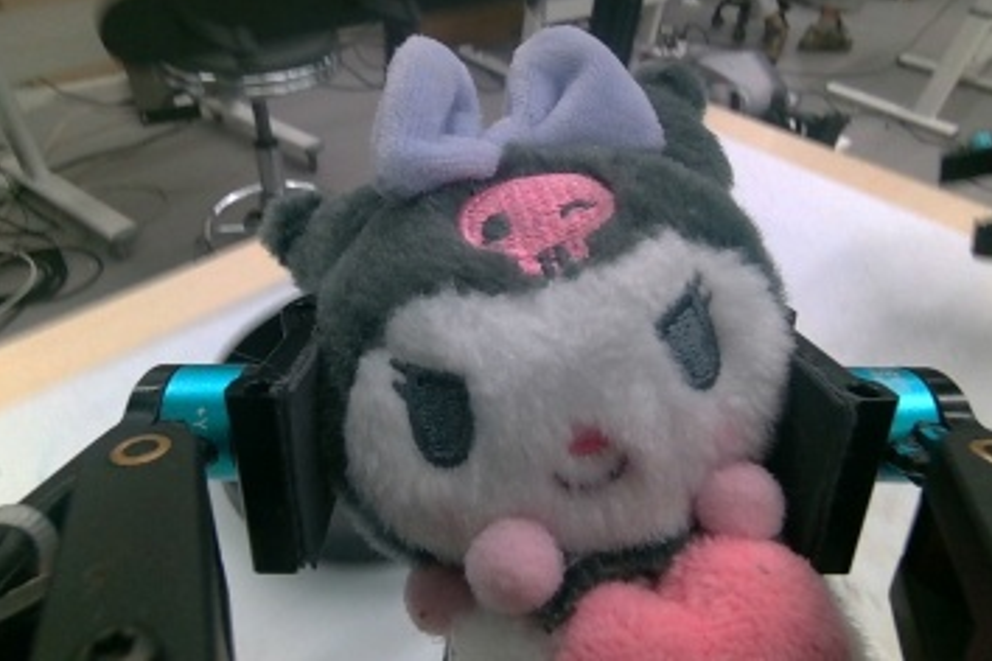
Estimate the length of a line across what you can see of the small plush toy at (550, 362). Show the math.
True size ≈ 6.3 cm
Edge pixels: (323, 405), (786, 318)
Size in the image = √((786 - 323)² + (405 - 318)²) = 471 px
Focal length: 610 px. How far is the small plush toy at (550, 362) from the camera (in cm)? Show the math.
Distance from the camera = focal length · true size / size in the image = 610 · 6.3 / 471 = 8.2 cm
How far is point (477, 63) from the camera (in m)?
2.396
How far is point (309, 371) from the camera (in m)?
0.082
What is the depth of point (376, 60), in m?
2.365
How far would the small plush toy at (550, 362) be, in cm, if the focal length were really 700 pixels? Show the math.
Distance from the camera = focal length · true size / size in the image = 700 · 6.3 / 471 = 9.4 cm
